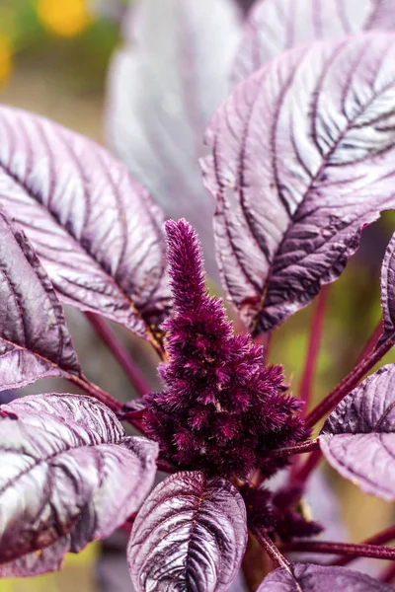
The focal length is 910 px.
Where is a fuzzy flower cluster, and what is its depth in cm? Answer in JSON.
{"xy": [215, 382], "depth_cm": 30.3}
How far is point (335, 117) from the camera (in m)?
0.354
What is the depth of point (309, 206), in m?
0.351
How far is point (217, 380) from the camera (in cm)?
30.2
